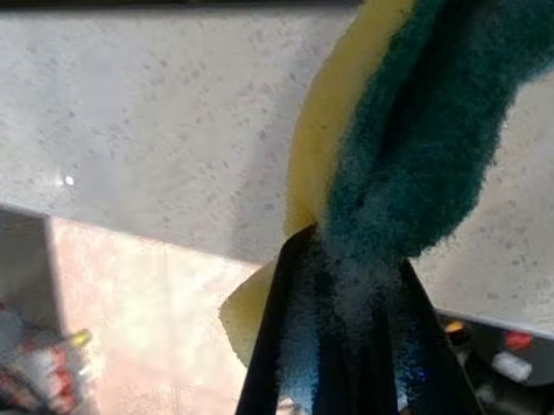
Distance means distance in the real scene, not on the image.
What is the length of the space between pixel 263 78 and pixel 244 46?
14 millimetres

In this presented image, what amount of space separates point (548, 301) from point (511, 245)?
2.2 centimetres

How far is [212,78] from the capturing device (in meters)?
0.298

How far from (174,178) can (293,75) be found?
0.253 ft

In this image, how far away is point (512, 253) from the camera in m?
0.243

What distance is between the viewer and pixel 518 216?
0.785 ft

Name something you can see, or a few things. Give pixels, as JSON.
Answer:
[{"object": "sponge", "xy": [444, 85]}]

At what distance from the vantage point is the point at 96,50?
33.5cm

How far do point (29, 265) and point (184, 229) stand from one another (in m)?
1.741

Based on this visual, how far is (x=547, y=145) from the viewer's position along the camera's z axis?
229 millimetres

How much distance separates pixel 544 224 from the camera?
234 millimetres

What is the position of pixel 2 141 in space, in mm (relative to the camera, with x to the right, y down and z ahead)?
(-143, -34, 395)

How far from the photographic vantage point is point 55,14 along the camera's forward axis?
34.8cm

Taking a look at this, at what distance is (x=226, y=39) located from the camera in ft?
0.950

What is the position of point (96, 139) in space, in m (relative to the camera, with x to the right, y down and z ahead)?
(-0.083, -0.031, 0.350)
